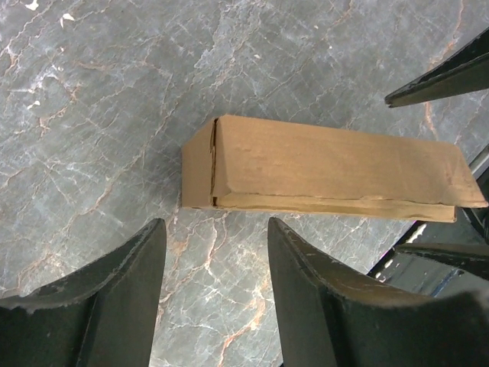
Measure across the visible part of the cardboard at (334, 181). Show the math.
True span ~ 5.1 cm
Edge pixels: (333, 213), (337, 129)
Apparent span = sqrt((337 - 333)**2 + (213 - 129)**2) = 84 px
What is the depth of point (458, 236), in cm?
34.9
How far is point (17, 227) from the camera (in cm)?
23.2
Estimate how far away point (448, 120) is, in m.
0.359
